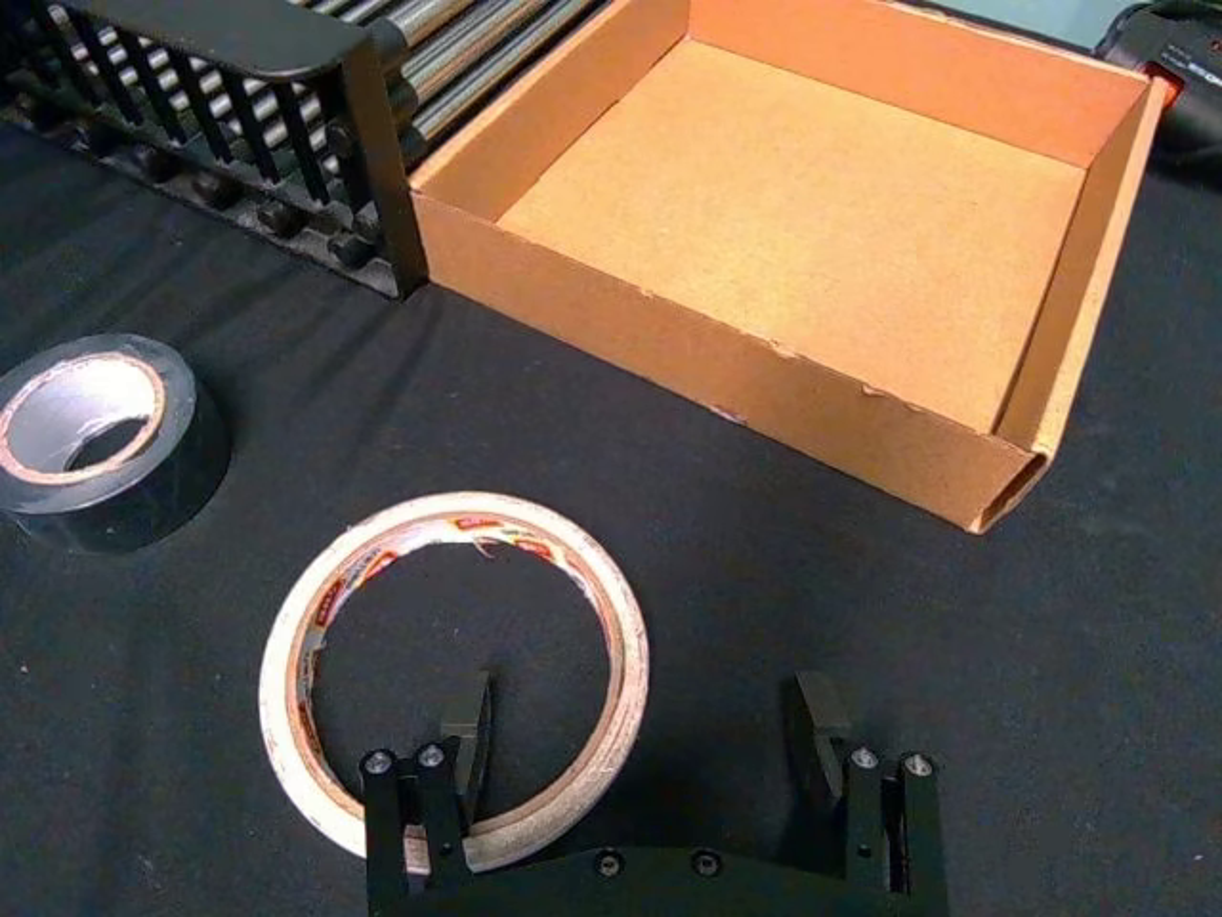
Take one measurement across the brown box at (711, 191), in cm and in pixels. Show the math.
Actual size ≈ 20.0 cm
Edges: (479, 117), (1097, 316)
Size in the image = sqrt((1097 - 479)^2 + (316 - 117)^2) = 649 px
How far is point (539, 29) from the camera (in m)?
0.27
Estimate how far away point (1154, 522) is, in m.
0.22
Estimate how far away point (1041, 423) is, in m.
0.19
